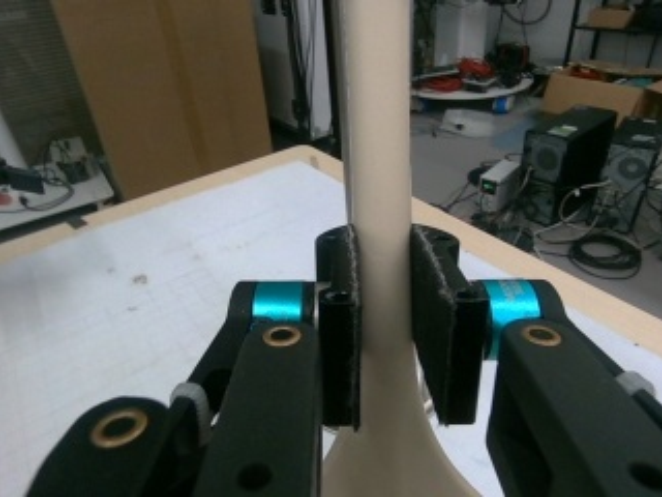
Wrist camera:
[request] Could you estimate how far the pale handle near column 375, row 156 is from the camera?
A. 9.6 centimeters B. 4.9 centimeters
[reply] A
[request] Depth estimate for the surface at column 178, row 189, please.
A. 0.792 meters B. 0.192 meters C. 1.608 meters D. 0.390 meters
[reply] A
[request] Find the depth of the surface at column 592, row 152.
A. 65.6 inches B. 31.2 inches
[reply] A
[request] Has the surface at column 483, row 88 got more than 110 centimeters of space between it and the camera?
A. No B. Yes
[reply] B
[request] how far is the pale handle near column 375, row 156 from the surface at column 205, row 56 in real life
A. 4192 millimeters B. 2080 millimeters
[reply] B
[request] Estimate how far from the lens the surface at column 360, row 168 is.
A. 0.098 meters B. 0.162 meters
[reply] A
